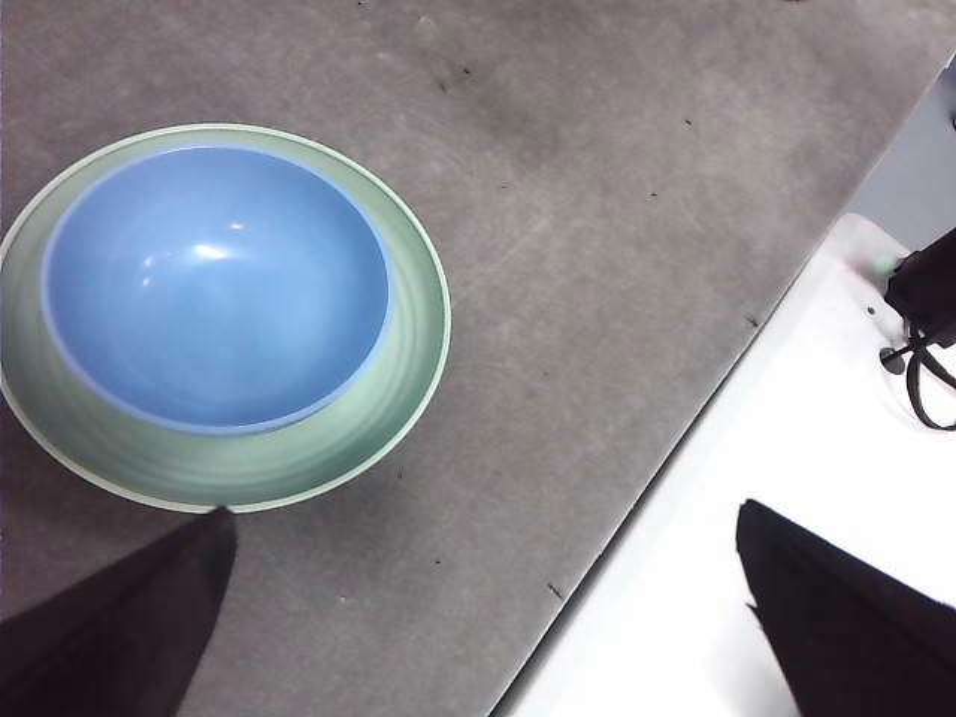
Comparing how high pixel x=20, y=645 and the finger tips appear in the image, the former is lower.
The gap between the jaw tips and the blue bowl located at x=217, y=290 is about 26 cm.
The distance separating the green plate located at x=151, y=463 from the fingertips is 23 cm.
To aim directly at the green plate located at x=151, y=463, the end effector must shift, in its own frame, down.
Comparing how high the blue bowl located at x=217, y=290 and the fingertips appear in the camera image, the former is higher.
